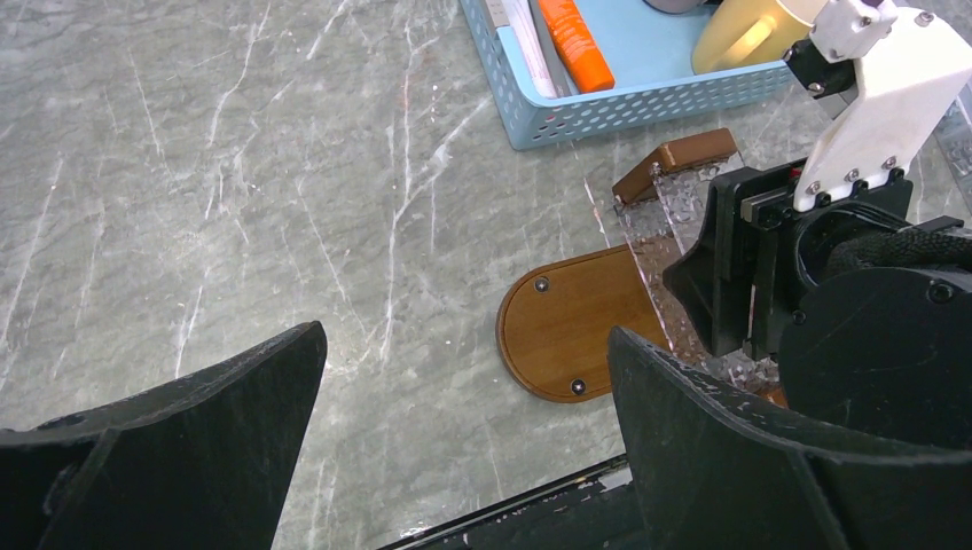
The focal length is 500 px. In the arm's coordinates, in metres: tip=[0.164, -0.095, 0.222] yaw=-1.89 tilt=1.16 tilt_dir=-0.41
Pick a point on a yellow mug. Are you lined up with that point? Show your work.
Yellow mug: at (754, 28)
Where the gripper would land, going straight down: (409, 379)
Error right in the image: about 0.232 m
Error up in the image: about 0.256 m
Image right, in the arm's axes = (cos(yaw), sin(yaw)) = (cos(-1.89), sin(-1.89)) = (-0.314, -0.949)
Image up, in the arm's axes = (-sin(yaw), cos(yaw)) = (0.949, -0.314)
Move = error right * image right + error up * image up = 0.232 * (-0.314, -0.949) + 0.256 * (0.949, -0.314) = (0.170, -0.301) m
Target = tip + move = (0.164, -0.095) + (0.170, -0.301) = (0.334, -0.396) m
Length of the move = sqrt(0.170^2 + (-0.301)^2) = 0.346 m
Lined up (within 0.02 m)? 0.346 >= 0.02, so no
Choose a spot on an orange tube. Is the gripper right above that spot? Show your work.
Orange tube: at (585, 63)
Where the gripper would land, going straight down: (409, 379)
Error right in the image: about 0.128 m
Error up in the image: about 0.258 m
Image right, in the arm's axes = (cos(yaw), sin(yaw)) = (cos(-1.89), sin(-1.89)) = (-0.314, -0.949)
Image up, in the arm's axes = (-sin(yaw), cos(yaw)) = (0.949, -0.314)
Move = error right * image right + error up * image up = 0.128 * (-0.314, -0.949) + 0.258 * (0.949, -0.314) = (0.205, -0.202) m
Target = tip + move = (0.164, -0.095) + (0.205, -0.202) = (0.369, -0.297) m
Length of the move = sqrt(0.205^2 + (-0.202)^2) = 0.288 m
Lined up (within 0.02 m)? 0.288 >= 0.02, so no
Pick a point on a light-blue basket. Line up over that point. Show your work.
Light-blue basket: at (645, 39)
Where the gripper would land, going straight down: (409, 379)
Error right in the image: about 0.202 m
Error up in the image: about 0.317 m
Image right, in the arm's axes = (cos(yaw), sin(yaw)) = (cos(-1.89), sin(-1.89)) = (-0.314, -0.949)
Image up, in the arm's axes = (-sin(yaw), cos(yaw)) = (0.949, -0.314)
Move = error right * image right + error up * image up = 0.202 * (-0.314, -0.949) + 0.317 * (0.949, -0.314) = (0.237, -0.291) m
Target = tip + move = (0.164, -0.095) + (0.237, -0.291) = (0.401, -0.386) m
Length of the move = sqrt(0.237^2 + (-0.291)^2) = 0.375 m
Lined up to begin with (within 0.02 m)? 0.375 >= 0.02, so no
